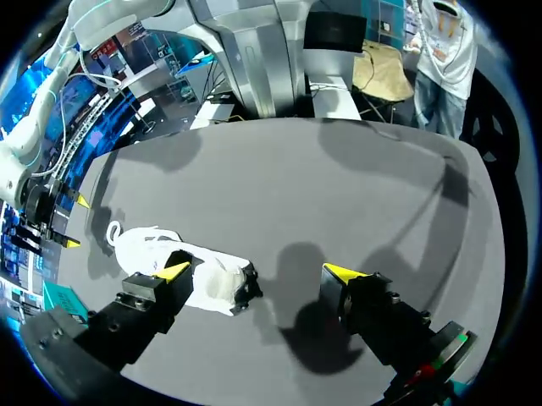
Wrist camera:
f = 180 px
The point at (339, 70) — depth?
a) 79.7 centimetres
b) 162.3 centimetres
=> a
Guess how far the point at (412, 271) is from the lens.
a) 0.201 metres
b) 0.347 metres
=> a
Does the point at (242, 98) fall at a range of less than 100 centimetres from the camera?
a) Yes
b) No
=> a
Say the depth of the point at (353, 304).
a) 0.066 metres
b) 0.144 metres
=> a
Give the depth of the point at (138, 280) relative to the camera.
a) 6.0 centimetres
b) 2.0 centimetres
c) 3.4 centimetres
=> a
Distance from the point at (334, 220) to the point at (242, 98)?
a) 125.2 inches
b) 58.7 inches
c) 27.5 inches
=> c
